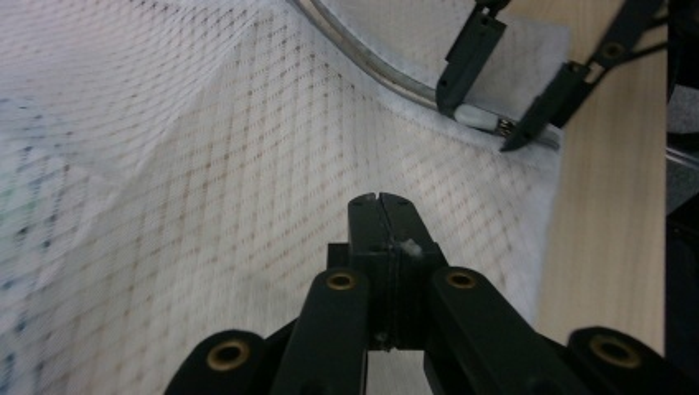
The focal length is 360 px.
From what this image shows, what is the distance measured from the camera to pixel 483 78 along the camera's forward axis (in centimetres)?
18.8

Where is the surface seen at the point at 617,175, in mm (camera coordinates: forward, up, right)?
(167, 11, 126)

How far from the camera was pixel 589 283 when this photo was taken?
141mm

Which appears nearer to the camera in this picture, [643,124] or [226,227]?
[226,227]

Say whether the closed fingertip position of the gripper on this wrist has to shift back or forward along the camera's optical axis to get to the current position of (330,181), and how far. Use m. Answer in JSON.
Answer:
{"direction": "forward", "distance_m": 0.034}

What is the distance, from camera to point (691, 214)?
33.6cm

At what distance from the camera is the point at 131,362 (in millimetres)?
111

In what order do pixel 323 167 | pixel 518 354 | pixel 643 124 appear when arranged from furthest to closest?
pixel 643 124 > pixel 323 167 > pixel 518 354

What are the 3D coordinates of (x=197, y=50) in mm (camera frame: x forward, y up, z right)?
(171, 71, -74)

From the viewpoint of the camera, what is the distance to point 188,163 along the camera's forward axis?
0.14 meters

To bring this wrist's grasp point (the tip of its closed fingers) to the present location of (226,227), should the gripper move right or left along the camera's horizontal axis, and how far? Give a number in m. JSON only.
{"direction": "left", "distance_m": 0.056}

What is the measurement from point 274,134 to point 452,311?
12.0 centimetres

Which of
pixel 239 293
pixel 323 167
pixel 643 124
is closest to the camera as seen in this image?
pixel 239 293

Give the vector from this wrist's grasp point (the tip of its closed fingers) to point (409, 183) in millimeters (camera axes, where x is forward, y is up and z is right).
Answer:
(39, 14, 16)

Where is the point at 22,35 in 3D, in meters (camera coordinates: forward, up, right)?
(0.163, 0.075, -0.150)

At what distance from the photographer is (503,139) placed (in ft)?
0.55

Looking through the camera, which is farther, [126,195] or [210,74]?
[210,74]

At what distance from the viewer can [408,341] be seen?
0.07 meters

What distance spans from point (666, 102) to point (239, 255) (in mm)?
230

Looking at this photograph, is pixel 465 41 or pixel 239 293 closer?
pixel 239 293

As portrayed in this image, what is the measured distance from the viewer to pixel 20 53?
0.521 ft

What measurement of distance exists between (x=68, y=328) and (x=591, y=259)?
0.629 ft

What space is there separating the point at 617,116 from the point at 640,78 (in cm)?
3.7

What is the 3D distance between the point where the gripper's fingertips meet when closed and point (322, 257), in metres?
0.03

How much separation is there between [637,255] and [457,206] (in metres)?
0.08

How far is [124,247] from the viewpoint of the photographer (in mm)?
126

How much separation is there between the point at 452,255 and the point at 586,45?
6.44 inches
